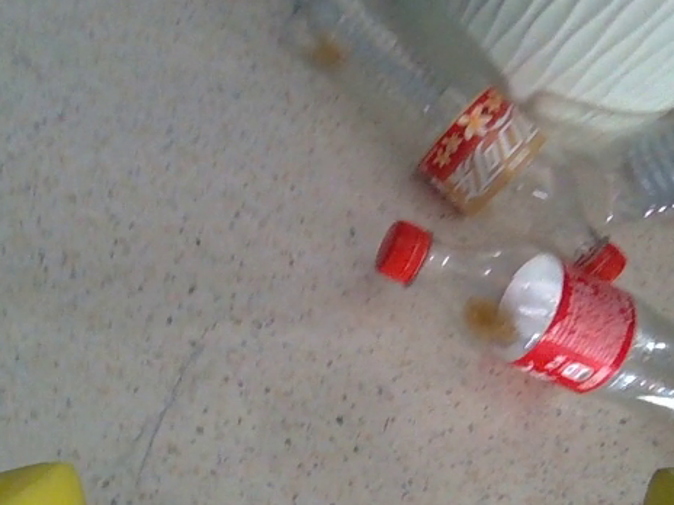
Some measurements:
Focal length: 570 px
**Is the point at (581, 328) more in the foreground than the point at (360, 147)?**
Yes.

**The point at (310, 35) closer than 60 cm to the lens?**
Yes.

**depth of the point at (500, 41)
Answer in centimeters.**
Around 33.2 cm.

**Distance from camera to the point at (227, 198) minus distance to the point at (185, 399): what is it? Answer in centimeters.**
Around 5.0 cm.

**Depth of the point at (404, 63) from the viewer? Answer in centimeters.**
Around 32.6 cm.

